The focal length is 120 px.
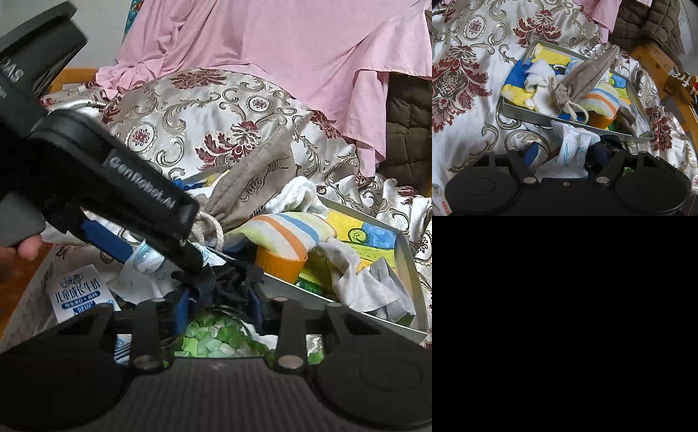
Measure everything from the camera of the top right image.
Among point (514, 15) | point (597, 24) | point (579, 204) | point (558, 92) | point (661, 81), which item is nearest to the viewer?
point (579, 204)

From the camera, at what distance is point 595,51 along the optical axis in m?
0.423

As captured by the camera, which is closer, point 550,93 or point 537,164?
point 537,164

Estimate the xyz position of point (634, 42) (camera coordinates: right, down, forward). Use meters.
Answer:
(0.376, -0.394, 0.523)

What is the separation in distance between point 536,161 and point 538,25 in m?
0.385

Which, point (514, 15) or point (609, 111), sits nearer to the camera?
point (609, 111)

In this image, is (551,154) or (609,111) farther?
(609,111)

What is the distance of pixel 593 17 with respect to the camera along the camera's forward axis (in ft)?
1.553

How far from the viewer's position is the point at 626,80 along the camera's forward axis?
16.42 inches

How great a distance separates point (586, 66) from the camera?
192 mm

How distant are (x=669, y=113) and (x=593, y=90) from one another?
416mm

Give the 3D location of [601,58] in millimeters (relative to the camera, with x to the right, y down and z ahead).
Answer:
(54, -85, 172)

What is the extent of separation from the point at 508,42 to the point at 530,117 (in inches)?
9.90

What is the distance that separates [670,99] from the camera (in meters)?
0.410

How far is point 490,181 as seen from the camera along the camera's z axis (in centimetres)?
5.2

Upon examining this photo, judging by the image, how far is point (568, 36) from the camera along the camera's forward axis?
37.5 cm

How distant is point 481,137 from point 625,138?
0.853 ft

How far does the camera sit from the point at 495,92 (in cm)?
19.7

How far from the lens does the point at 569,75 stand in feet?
0.686

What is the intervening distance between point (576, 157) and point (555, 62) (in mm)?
275

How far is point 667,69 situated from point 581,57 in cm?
45.6

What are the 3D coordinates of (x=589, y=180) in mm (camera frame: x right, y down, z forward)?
(13, 38, 63)

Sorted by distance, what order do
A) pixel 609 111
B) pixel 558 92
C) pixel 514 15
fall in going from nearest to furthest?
1. pixel 558 92
2. pixel 609 111
3. pixel 514 15
